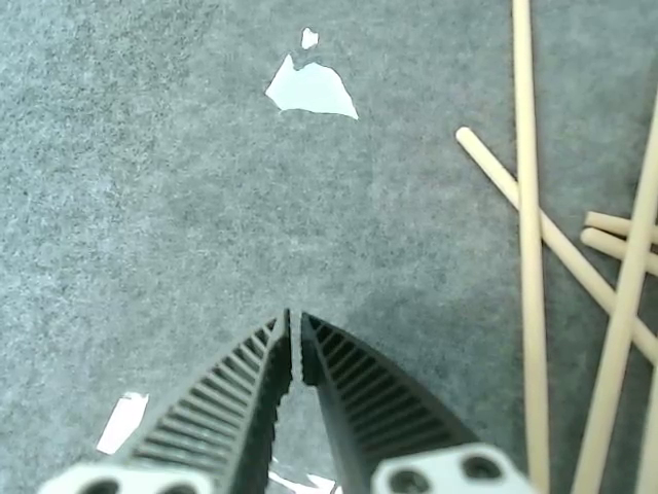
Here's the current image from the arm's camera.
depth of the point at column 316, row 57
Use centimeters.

16.3cm.

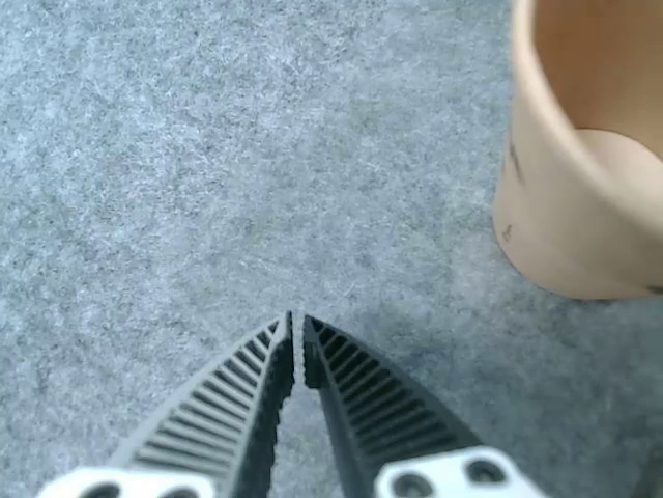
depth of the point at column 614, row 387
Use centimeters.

12.4cm.

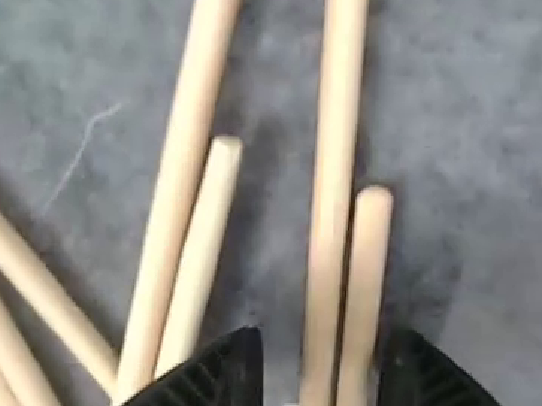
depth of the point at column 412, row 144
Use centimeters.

10.9cm.

